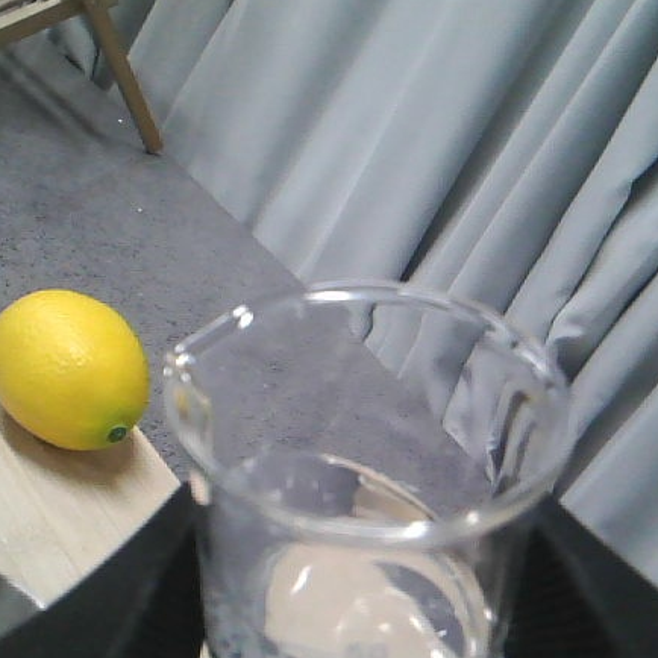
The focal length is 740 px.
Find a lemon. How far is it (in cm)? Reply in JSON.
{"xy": [65, 358], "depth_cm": 31.8}
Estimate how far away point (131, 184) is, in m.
0.735
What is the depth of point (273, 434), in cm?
10.9
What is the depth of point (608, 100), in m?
0.571
